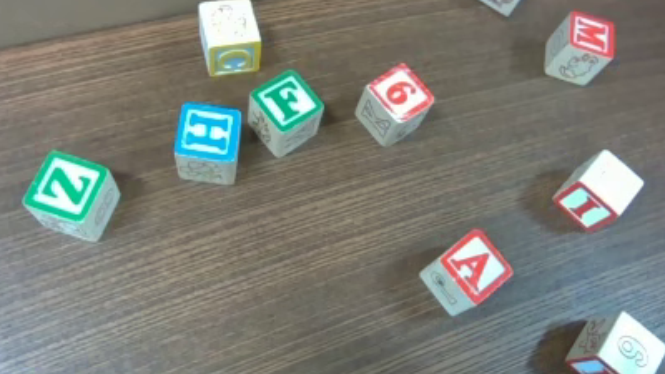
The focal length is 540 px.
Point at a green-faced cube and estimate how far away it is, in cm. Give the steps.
Location: (285, 113)
Edge pixels: (256, 133), (312, 92)
Span in pixels = sqrt((312 - 256)^2 + (133 - 92)^2) = 69 px
Actual span: about 3.9 cm
Depth = focal length * actual span / span in pixels = 540 * 3.9 / 69 = 30.5 cm
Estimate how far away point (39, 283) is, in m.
0.264
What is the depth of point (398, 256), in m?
0.298
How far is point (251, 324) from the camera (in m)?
0.273
